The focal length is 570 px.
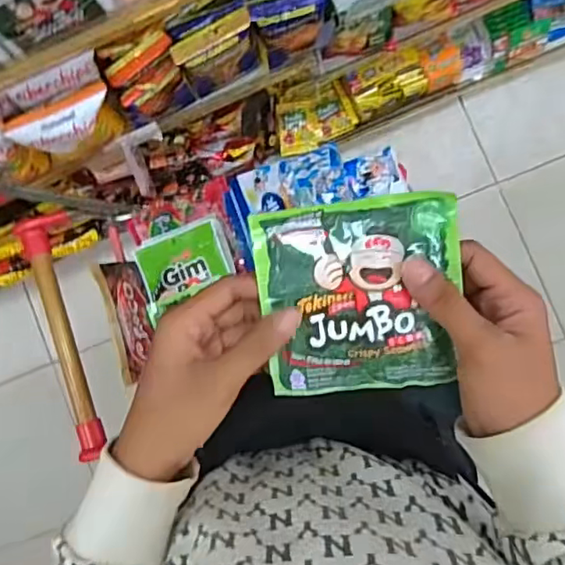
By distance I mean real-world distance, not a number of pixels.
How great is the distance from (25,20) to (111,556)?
1.695ft

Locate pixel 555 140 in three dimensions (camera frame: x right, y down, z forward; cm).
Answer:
(67.8, -36.0, 151.7)

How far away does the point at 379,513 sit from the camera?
0.371 metres

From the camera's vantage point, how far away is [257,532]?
0.353 m

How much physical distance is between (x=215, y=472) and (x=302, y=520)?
0.102 metres

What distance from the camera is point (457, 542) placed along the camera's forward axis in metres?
0.348

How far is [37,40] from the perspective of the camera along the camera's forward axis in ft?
1.923

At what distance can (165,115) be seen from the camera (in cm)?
91.8

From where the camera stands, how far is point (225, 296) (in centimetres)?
34.9

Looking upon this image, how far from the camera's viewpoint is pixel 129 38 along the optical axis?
785mm

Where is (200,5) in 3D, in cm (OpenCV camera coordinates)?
(-12.6, -40.1, 81.4)

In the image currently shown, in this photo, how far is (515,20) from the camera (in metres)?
1.241

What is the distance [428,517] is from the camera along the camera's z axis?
36.9 centimetres

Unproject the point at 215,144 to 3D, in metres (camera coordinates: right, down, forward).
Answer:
(-0.150, -0.291, 1.187)
